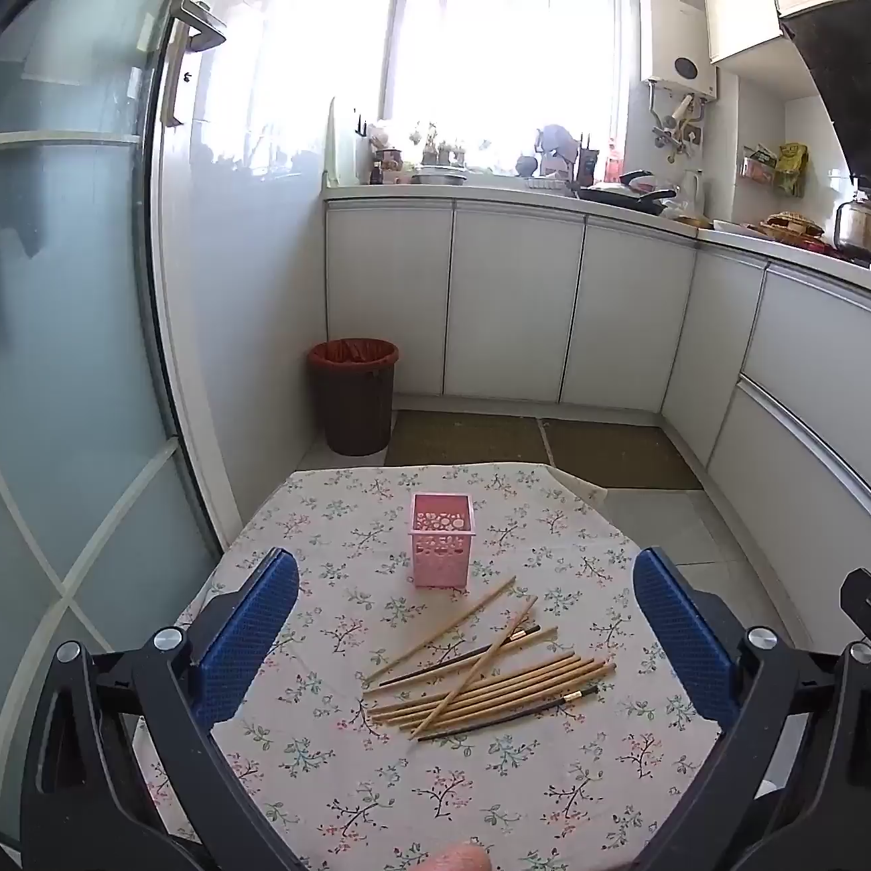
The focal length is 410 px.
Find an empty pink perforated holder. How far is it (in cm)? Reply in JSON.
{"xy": [441, 539], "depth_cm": 46.4}
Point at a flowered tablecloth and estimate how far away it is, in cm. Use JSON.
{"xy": [402, 790], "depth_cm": 27.4}
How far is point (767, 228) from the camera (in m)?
1.034
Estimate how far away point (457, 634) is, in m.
0.443
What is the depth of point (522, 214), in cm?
109.0
